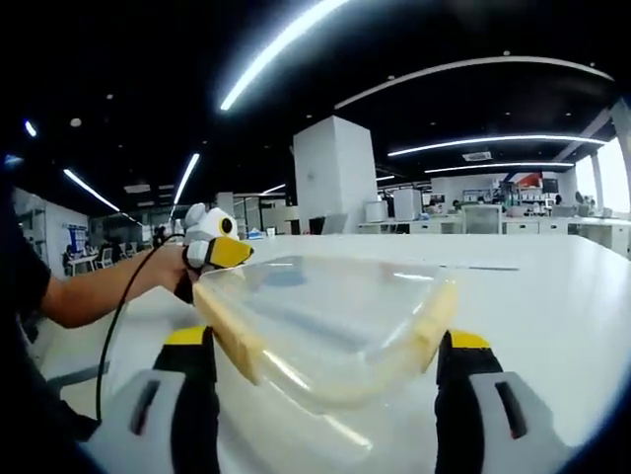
What distance separates pixel (349, 177) from pixel (483, 128)? Use m. Just the number.
3.28
Please tell me the depth of pixel (349, 177) as seen from the camera. Use m. Just the number.
3.17
How far is pixel (306, 120) from me, looking through this camera? Use m. Just the number.
3.25
Under 1.2 meters from the camera, pixel (388, 217)?
no
What's the distance from my viewpoint to pixel (148, 210)? Use m. Just the number.
4.65
